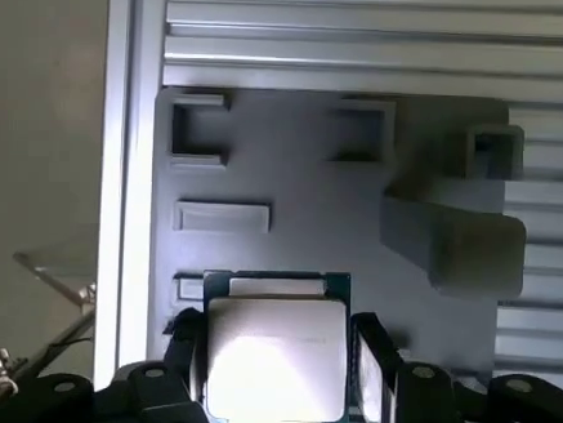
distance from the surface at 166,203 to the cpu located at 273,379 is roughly 18.8 cm
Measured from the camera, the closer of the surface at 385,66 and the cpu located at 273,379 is the cpu located at 273,379.
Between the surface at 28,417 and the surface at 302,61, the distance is 26.4 cm.
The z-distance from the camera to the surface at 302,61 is 31.0 cm.
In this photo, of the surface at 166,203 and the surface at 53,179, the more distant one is the surface at 53,179.
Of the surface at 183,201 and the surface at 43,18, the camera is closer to the surface at 183,201.
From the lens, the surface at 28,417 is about 8.7 cm away.
